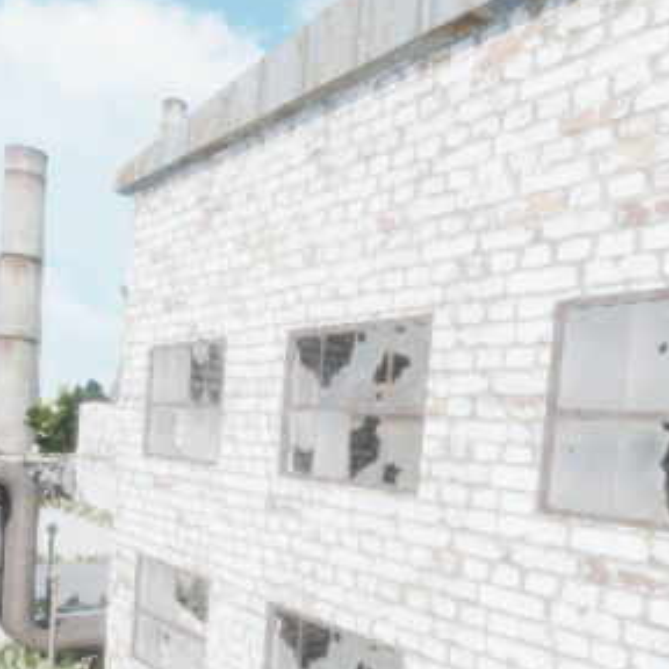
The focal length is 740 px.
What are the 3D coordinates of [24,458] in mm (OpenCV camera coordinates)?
(-24327, 9866, 57108)

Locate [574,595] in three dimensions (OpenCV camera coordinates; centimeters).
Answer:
(231, 250, 680)

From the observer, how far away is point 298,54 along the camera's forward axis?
36.9ft

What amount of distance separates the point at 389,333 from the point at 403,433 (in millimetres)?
2669

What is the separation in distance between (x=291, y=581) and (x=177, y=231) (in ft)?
22.9

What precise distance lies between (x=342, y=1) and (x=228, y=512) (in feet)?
23.8

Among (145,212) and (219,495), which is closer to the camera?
(219,495)

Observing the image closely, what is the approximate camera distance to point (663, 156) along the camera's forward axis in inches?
278

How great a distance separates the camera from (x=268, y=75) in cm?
1180

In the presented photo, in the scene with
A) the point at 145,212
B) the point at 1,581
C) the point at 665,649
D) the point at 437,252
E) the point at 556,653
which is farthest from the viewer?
the point at 1,581

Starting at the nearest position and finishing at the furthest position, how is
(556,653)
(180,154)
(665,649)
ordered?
(665,649) → (556,653) → (180,154)

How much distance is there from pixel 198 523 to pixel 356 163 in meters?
6.23

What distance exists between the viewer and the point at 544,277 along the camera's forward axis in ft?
25.5

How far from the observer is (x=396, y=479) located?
64.5 feet

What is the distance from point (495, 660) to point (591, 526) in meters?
1.82

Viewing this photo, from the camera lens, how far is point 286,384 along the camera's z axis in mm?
10937

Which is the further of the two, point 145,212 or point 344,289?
point 145,212

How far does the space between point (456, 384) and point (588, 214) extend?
2161 millimetres

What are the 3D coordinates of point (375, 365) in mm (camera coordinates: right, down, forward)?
(1045, 916, 19407)

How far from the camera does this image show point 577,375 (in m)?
17.8

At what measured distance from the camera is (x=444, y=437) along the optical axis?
27.5 feet

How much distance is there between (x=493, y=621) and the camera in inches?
292

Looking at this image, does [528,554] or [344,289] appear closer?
[528,554]
